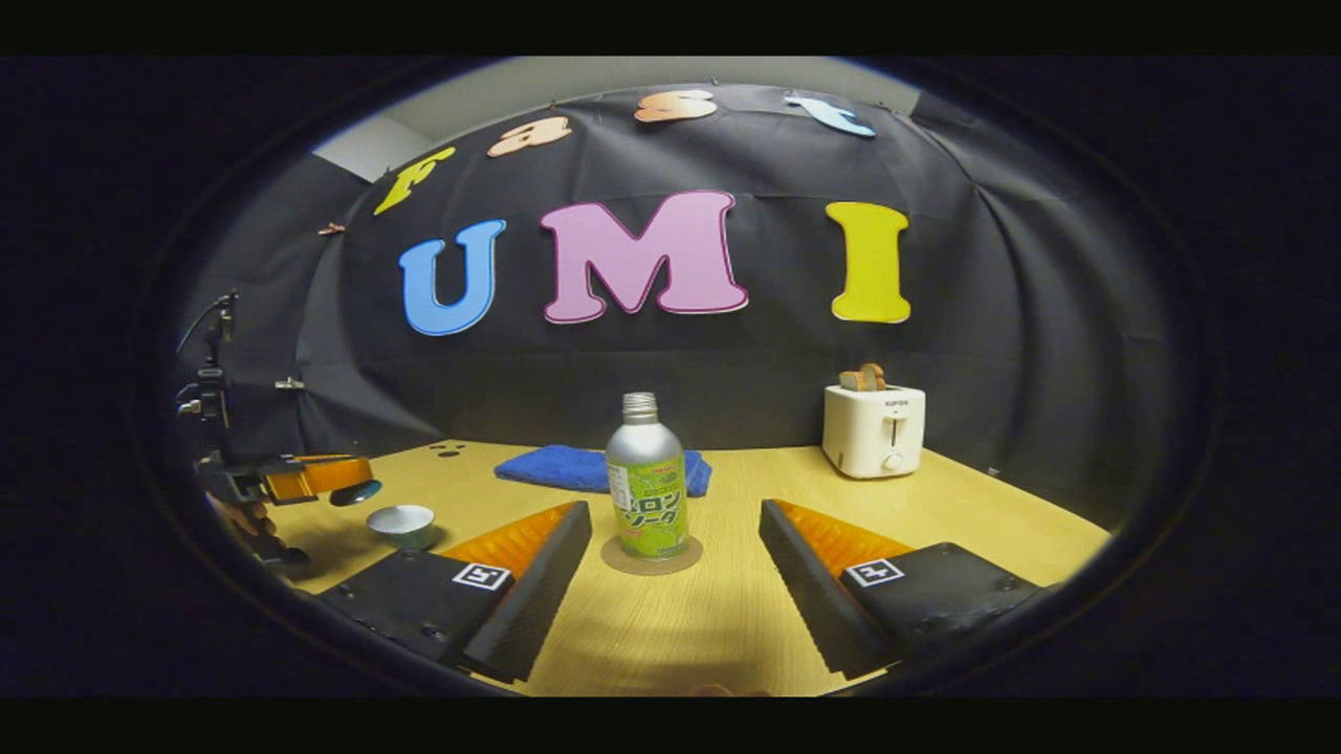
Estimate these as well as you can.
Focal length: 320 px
Operator: Check which of the bottle seen at (644, 453) and the white toaster seen at (873, 417) is farther from the camera. Format: JSON
Robot: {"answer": "white toaster"}
Operator: Can you estimate how far the white toaster seen at (873, 417) is from the bottle seen at (644, 453) in centimetres? Format: JSON
Robot: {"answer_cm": 33.1}
Operator: gripper aperture needed for the bottle seen at (644, 453) in centimetres? Format: JSON
Robot: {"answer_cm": 5.9}
